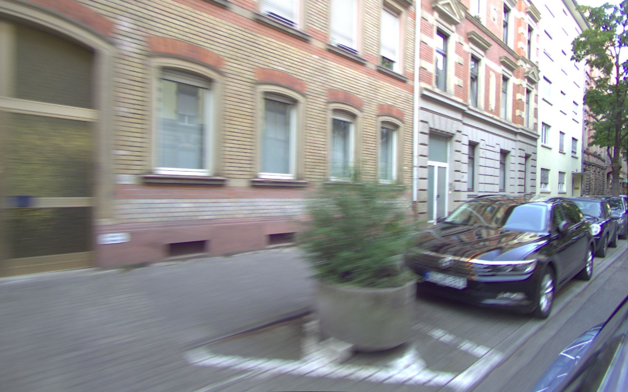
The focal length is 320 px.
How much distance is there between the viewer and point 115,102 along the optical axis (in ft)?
16.9

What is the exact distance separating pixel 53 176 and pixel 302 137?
472 cm

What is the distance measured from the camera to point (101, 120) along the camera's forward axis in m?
5.05

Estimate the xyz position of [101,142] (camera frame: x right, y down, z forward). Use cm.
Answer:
(-323, -75, 504)

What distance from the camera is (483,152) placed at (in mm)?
14193

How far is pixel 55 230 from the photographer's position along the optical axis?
4.85m

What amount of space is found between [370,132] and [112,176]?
257 inches

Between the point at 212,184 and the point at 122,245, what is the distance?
5.90 feet

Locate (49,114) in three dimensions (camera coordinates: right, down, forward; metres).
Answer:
(-3.83, -1.10, 4.79)

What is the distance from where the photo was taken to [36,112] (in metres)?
4.66

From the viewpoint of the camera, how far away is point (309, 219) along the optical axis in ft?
10.5

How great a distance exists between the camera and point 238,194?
259 inches

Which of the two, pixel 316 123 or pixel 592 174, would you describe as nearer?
pixel 316 123

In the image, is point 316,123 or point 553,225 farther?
point 316,123

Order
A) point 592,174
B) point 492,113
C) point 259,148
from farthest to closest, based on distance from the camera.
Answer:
point 592,174
point 492,113
point 259,148

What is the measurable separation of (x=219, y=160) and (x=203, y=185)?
56cm

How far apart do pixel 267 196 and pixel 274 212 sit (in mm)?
372

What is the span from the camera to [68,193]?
4.93 m

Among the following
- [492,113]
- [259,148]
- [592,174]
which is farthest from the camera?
[592,174]

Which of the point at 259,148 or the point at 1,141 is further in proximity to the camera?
the point at 259,148

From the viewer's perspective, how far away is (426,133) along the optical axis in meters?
10.9

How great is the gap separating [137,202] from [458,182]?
457 inches

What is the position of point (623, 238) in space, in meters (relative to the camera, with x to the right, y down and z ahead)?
(10.73, 1.52, 11.11)
